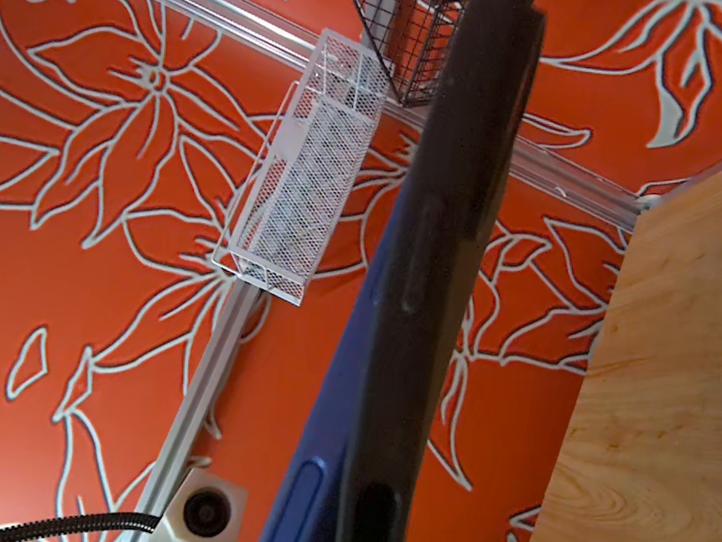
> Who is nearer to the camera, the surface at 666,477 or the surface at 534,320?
the surface at 666,477
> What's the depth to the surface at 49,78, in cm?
approx. 74.6cm
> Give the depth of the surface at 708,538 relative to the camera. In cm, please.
approx. 38.9cm
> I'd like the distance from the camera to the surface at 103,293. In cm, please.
approx. 69.7cm
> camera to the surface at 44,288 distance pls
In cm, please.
approx. 69.1cm
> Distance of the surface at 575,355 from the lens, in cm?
approx. 74.4cm
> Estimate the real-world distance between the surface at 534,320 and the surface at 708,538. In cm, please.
approx. 37.7cm
